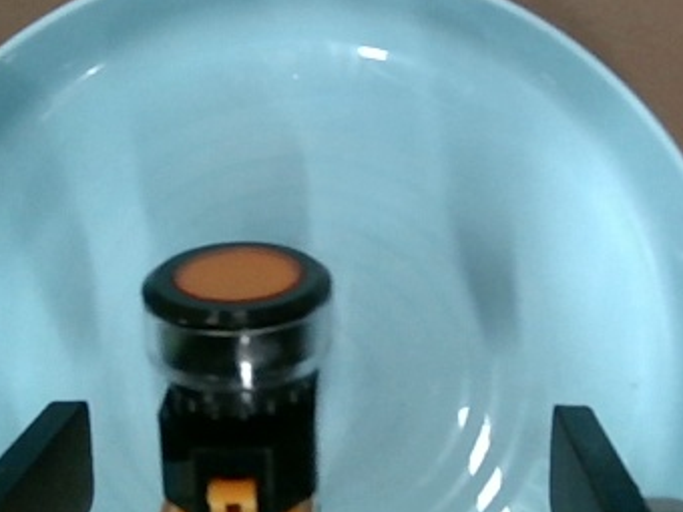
Distance and direction, both horizontal and vertical, from the gripper's aim to the orange switch @ (236, 356)? A rough figure will do.
left 1 cm and up 3 cm
Looking at the gripper, is the light blue plate @ (565, 185) off to its left or its right?
right
How far above or below the gripper's pointing line does the light blue plate @ (565, 185) sit in the in-hand camera? A rough figure will do.
up 5 cm
